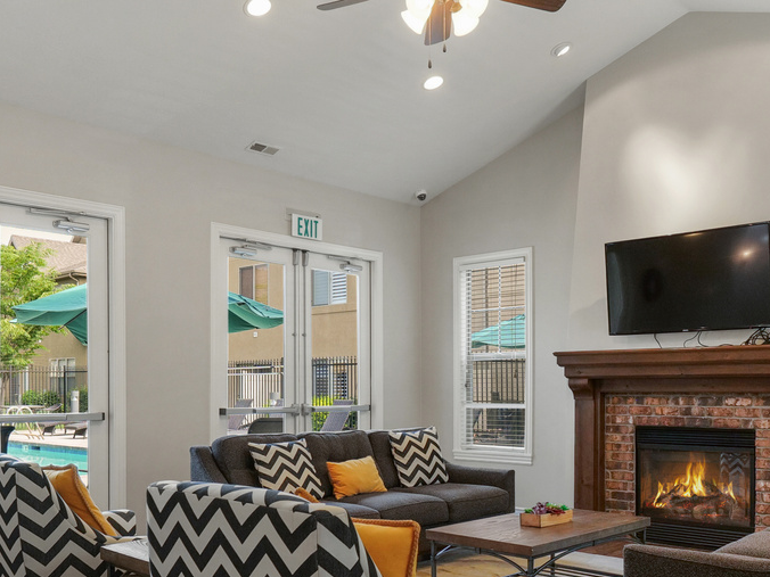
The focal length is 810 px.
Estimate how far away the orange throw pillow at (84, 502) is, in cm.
307.2
